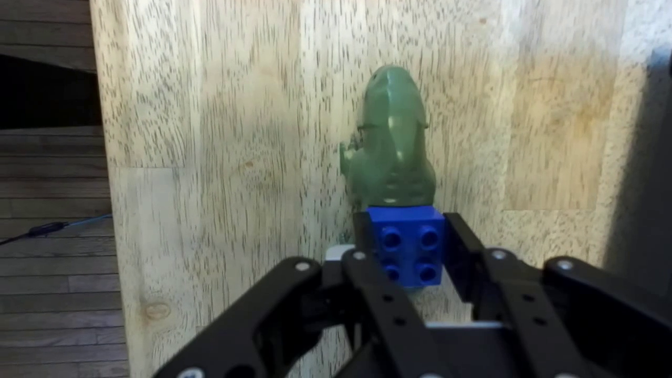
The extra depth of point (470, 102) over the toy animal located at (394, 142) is 5.4 cm.
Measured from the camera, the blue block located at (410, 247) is 16.1 cm away.
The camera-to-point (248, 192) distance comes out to 22.6 cm.
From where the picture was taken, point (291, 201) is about 23.0 cm away.
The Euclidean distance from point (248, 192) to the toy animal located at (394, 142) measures 9.5 cm.
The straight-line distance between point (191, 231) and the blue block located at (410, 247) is 13.4 cm.
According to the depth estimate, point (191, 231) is 22.6 cm from the camera.
